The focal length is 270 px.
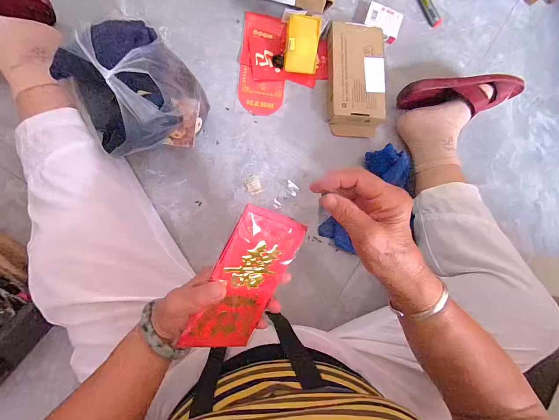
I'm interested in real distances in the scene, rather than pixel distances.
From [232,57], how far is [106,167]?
1.054 feet

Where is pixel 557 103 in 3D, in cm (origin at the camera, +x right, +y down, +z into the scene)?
(65.3, -25.0, 64.4)

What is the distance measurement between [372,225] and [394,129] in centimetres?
41.1

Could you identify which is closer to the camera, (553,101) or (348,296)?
(348,296)

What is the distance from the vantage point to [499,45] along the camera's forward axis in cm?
64.1

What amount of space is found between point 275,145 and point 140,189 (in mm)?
266

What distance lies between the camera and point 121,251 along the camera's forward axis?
401 mm

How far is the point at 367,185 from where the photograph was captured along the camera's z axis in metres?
0.252

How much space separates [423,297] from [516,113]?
624 millimetres

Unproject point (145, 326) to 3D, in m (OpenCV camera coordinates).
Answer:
(-0.141, 0.122, 0.289)

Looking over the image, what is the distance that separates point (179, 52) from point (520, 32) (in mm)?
771

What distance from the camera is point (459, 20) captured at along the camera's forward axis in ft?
2.092

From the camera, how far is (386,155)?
1.765 ft

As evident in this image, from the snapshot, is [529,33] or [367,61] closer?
[367,61]

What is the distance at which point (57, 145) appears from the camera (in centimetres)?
42.4

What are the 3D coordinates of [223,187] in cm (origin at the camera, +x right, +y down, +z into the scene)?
(-10.8, -4.3, 53.4)

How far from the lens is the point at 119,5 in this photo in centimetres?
51.6

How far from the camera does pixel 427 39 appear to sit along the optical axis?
610 millimetres

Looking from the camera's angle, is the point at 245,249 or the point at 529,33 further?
the point at 529,33

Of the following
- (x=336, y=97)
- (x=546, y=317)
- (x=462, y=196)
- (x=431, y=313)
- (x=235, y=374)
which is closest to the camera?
(x=431, y=313)

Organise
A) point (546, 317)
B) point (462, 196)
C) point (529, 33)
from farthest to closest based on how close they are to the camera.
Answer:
1. point (529, 33)
2. point (462, 196)
3. point (546, 317)

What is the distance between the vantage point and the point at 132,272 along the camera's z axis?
0.399 metres

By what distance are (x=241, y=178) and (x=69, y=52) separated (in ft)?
1.012
